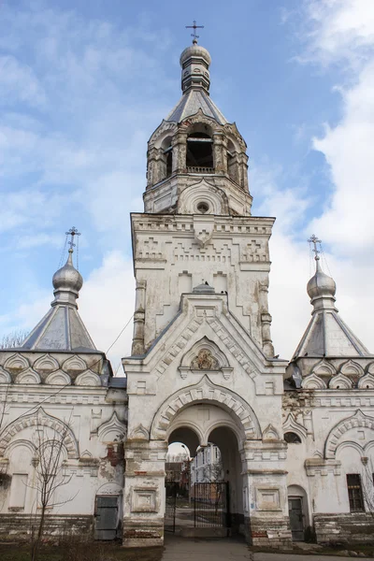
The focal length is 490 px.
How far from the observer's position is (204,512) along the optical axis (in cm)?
2381

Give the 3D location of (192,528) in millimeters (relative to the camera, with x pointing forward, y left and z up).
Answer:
(15078, -159, -7680)

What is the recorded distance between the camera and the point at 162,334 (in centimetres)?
1395

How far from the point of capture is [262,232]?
17.0 meters

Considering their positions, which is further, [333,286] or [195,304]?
[333,286]

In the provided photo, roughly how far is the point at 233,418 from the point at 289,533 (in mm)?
3193

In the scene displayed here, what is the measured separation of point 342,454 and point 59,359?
8987mm

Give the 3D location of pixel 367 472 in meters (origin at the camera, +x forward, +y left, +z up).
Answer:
(14.25, -5.29, -5.62)

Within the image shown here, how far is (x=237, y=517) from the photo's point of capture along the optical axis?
15.0 meters

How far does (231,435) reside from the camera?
1609 centimetres

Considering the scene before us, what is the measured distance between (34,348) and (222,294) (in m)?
6.25

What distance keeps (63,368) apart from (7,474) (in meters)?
3.23

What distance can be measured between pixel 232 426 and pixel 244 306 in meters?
3.97

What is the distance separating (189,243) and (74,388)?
6.10 metres

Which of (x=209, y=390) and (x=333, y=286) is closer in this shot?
(x=209, y=390)

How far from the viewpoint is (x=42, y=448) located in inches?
539

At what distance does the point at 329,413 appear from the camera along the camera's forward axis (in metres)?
14.9

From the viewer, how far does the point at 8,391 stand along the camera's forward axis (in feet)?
46.9

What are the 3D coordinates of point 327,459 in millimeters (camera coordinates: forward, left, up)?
(14234, -4110, -5230)

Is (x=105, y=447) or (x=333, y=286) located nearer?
(x=105, y=447)

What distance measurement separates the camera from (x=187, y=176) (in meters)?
17.8
